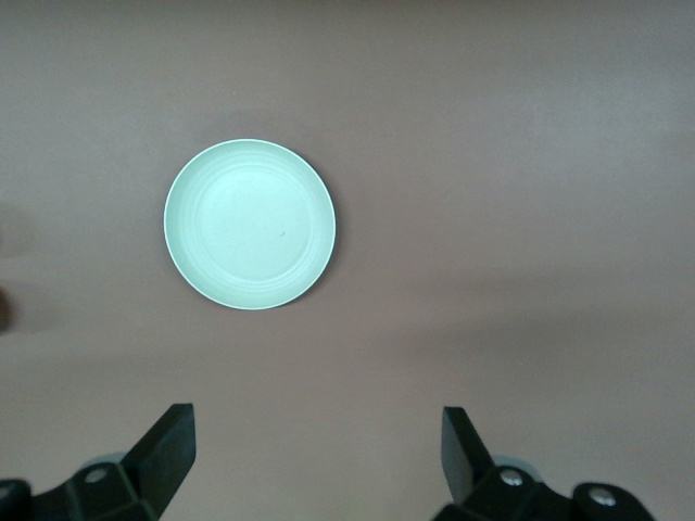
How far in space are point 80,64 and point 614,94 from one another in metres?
0.715

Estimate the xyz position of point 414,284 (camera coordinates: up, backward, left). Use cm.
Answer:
(-3.3, -60.3, -9.2)

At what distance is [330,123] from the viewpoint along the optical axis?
0.565 meters

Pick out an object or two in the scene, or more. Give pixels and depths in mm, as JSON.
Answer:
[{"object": "pale green plate", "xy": [251, 225], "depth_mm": 578}]

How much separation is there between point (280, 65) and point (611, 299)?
0.575m

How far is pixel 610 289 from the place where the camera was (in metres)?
0.613

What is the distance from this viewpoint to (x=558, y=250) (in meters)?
0.601

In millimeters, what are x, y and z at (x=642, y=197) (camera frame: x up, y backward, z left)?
(93, -592, -416)

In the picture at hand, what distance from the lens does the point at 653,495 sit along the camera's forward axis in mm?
668

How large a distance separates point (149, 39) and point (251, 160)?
0.202 metres

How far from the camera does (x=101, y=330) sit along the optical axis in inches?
23.70

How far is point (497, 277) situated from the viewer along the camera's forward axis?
0.605 m

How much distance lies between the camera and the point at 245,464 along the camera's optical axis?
641 mm

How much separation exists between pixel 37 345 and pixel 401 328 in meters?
0.528

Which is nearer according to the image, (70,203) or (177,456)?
(177,456)

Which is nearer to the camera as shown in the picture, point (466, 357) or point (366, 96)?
point (366, 96)

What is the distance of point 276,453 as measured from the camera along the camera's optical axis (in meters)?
0.639

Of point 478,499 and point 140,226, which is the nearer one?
point 478,499
